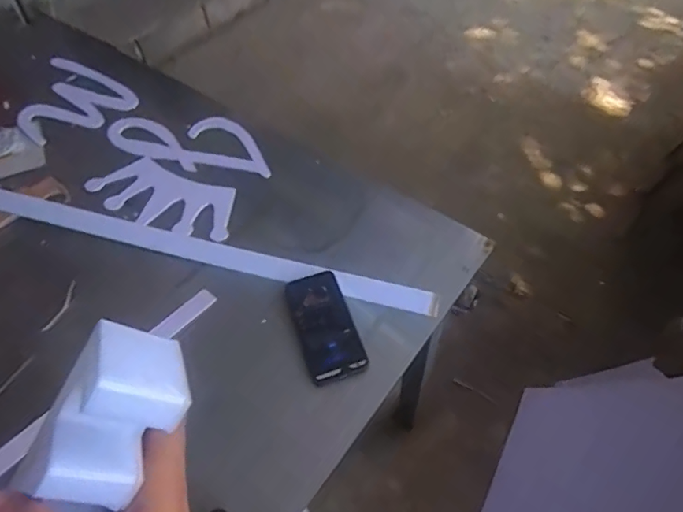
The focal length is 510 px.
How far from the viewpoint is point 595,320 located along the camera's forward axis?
157.2cm

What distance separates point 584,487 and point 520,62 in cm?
209.8

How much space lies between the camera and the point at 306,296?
728mm

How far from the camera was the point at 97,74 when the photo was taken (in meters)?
1.098

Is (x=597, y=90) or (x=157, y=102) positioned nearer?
(x=157, y=102)

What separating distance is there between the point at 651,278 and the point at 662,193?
1.185 ft

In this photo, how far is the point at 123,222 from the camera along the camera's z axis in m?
0.846

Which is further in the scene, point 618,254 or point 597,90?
point 597,90

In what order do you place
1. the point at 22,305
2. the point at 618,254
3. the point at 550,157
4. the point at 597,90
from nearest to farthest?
the point at 22,305 → the point at 618,254 → the point at 550,157 → the point at 597,90

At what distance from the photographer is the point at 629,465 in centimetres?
109.7

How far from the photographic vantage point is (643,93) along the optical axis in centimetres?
234.1

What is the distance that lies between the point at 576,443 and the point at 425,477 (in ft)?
1.239

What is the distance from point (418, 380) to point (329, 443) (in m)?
0.539

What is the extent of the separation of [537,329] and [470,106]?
1164 millimetres

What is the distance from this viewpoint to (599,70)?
246.5 cm

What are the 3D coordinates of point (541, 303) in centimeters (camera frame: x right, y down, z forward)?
(65.0, 15.5, 162.6)

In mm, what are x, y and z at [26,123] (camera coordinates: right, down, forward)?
(-624, -263, 1023)

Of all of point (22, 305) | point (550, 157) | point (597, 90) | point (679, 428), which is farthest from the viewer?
point (597, 90)

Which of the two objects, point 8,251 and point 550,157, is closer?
point 8,251

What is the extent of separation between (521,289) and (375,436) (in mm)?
704

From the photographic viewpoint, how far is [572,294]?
165.0 cm

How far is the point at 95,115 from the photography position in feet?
3.354

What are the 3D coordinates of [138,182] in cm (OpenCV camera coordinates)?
(-36.1, -13.1, 91.1)
